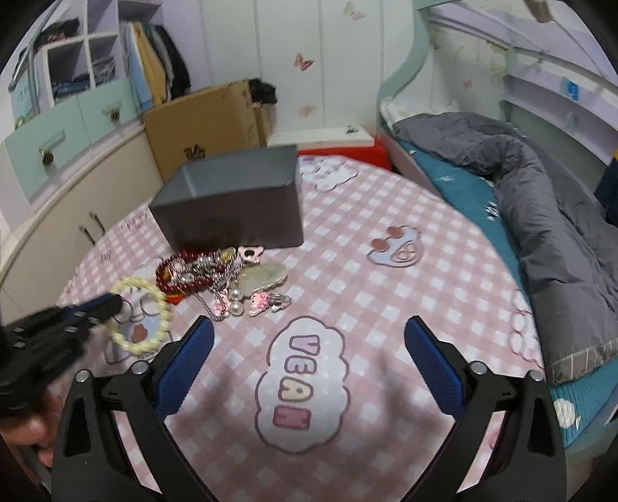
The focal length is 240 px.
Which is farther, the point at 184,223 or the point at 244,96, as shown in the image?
the point at 244,96

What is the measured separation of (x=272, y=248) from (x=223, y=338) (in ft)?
0.323

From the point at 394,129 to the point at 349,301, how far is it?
1.353m

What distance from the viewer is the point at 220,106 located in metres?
0.749

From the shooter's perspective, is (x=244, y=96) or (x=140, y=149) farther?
(x=244, y=96)

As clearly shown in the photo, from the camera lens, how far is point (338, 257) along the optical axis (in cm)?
21.3

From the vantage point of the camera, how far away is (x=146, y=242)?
256 millimetres

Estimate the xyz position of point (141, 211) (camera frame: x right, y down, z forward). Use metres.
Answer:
(-0.272, -0.066, 0.315)

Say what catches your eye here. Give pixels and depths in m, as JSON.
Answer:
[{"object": "grey box", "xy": [232, 205], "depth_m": 0.191}]

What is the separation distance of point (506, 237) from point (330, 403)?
796 mm

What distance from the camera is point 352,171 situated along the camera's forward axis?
315 millimetres

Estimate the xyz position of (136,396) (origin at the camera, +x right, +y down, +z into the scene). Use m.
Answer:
(-0.052, 0.043, 0.048)

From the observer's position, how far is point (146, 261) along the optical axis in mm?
231

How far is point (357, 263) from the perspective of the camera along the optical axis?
0.206 m

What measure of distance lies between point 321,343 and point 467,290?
0.440ft

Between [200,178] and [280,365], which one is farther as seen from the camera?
[200,178]

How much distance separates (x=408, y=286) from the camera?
18.4 cm

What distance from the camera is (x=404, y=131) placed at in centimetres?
112.9
